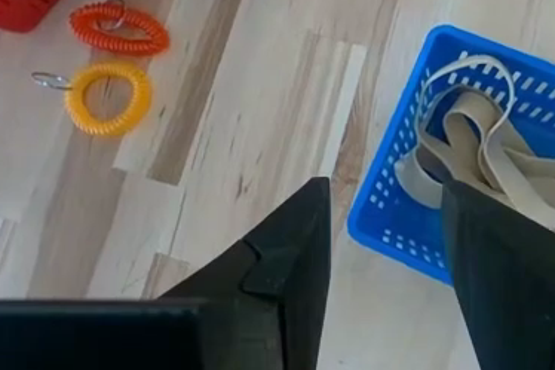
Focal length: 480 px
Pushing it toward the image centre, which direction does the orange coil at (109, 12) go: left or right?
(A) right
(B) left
(A)
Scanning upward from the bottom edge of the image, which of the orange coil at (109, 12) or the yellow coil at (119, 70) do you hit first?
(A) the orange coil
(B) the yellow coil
(B)
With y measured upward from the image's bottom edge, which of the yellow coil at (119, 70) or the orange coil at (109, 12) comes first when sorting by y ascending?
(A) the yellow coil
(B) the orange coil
(A)
